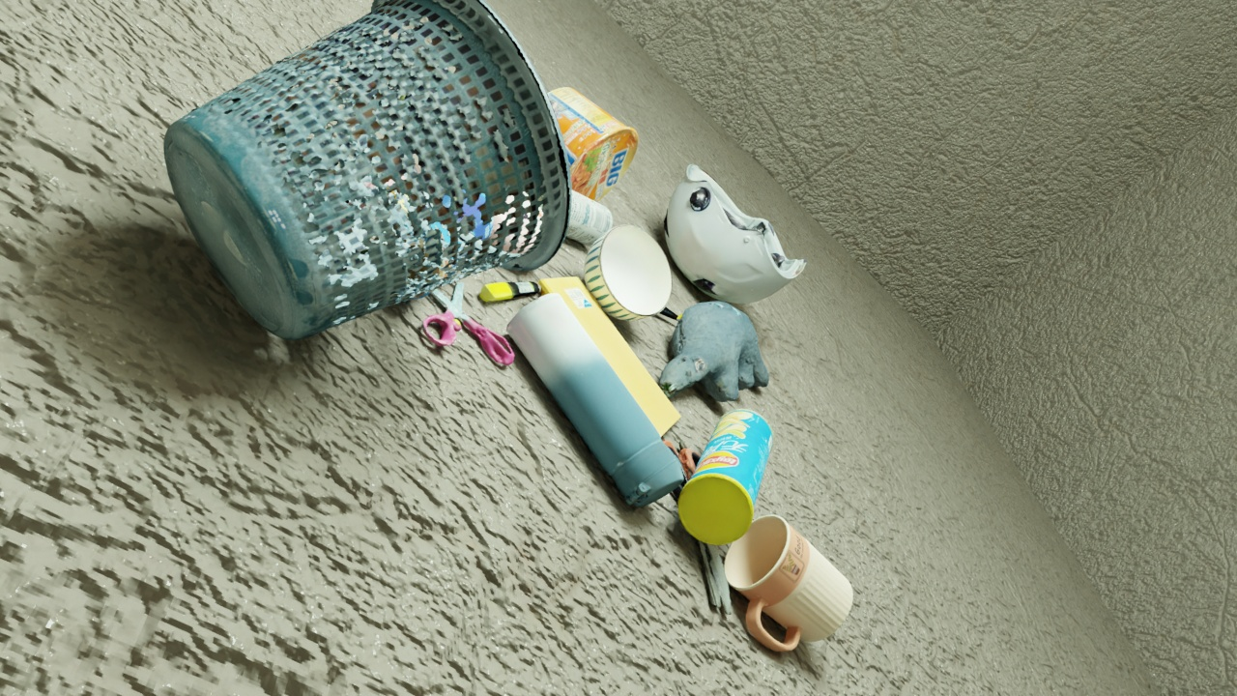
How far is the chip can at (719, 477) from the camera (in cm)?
92.5
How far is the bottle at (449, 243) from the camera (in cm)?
82.7
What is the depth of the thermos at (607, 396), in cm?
84.4
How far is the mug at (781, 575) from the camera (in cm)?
87.1
